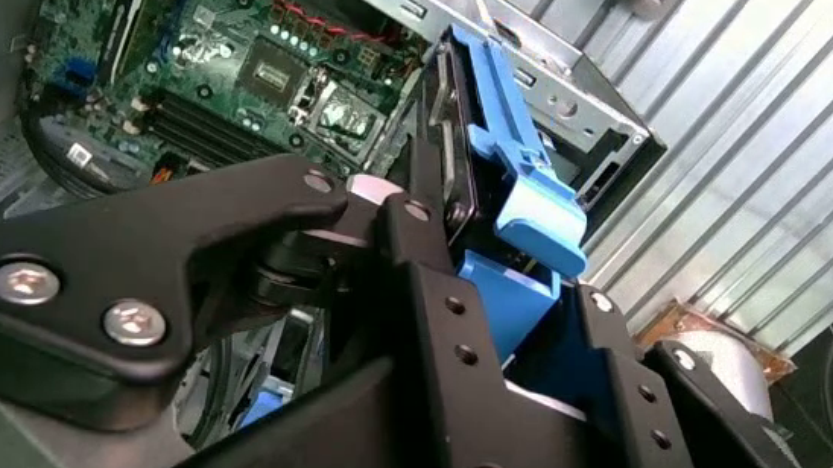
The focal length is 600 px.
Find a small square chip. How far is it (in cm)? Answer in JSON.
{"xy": [271, 73], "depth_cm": 43.3}
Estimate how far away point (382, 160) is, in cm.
43.6
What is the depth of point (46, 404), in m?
0.063
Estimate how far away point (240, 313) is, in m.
0.101
